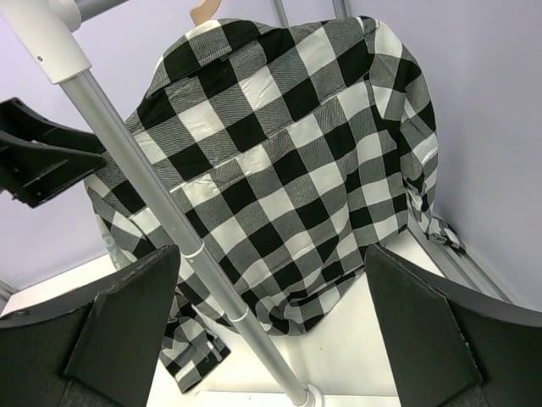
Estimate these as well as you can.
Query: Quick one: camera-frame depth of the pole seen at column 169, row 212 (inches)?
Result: 10.1 inches
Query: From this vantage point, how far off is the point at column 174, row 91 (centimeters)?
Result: 36.2 centimeters
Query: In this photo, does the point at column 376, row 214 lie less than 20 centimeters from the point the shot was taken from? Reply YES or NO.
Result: NO
